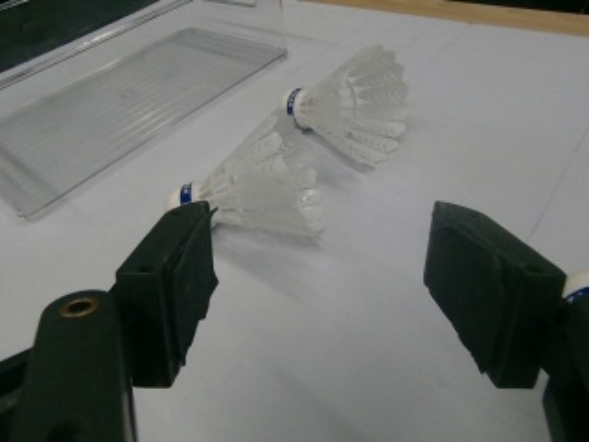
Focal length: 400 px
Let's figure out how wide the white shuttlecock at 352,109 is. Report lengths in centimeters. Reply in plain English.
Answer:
The width across the white shuttlecock at 352,109 works out to 6cm.
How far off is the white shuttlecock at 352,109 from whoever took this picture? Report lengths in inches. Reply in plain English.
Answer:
Looking through the camera, the white shuttlecock at 352,109 is about 9in away.
